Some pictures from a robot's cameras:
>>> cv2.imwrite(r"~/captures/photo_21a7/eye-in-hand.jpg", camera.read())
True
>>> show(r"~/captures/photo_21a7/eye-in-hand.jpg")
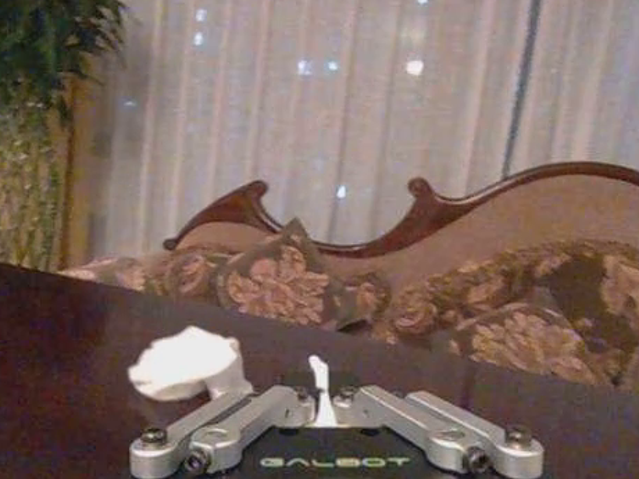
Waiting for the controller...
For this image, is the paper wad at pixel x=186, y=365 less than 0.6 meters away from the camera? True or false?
true

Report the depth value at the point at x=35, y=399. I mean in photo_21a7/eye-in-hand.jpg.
about 0.37 meters

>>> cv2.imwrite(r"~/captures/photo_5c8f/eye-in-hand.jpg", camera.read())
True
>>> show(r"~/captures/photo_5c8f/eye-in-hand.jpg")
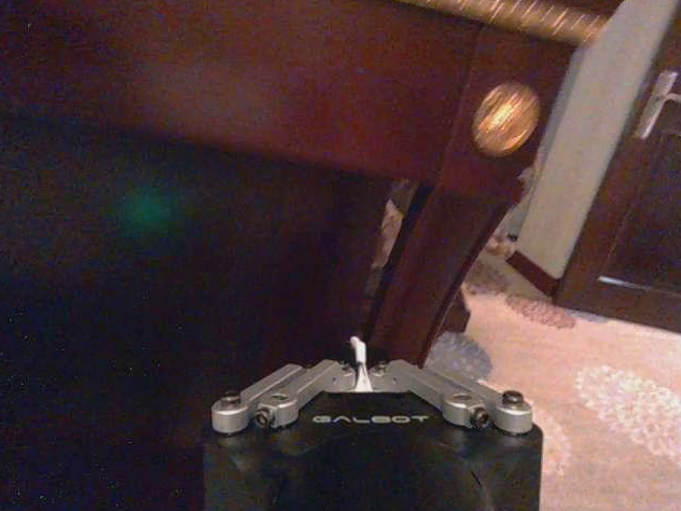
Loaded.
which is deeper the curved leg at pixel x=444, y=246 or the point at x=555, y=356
the point at x=555, y=356

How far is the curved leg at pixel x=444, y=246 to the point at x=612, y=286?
about 1.86 meters

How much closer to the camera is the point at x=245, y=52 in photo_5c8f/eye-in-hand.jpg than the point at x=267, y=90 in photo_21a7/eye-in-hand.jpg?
2.30 meters

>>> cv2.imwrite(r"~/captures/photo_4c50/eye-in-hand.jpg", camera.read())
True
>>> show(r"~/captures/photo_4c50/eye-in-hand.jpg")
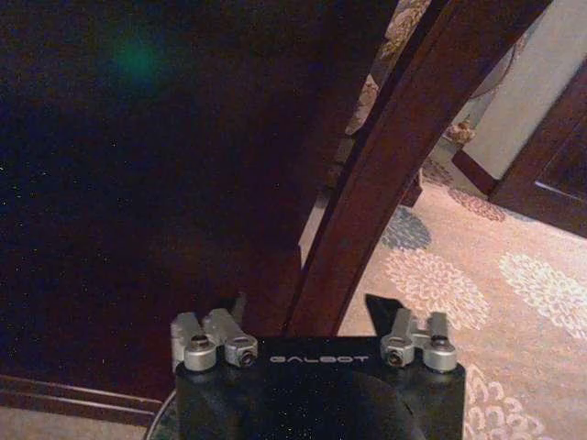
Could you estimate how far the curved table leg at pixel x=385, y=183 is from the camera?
about 0.38 meters

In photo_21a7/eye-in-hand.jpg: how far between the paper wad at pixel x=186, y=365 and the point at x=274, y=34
about 2.38 meters

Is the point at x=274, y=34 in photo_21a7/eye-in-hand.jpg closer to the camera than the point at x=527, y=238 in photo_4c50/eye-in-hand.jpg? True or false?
false

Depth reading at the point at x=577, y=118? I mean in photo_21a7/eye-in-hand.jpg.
about 2.29 meters

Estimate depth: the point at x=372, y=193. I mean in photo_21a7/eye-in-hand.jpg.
about 2.49 meters

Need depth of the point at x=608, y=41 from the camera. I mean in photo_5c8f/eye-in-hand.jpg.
about 1.92 meters

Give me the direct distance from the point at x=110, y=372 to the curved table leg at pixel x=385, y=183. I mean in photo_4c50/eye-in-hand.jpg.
about 0.47 meters

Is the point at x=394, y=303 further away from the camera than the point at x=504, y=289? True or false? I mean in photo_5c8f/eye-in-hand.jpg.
false

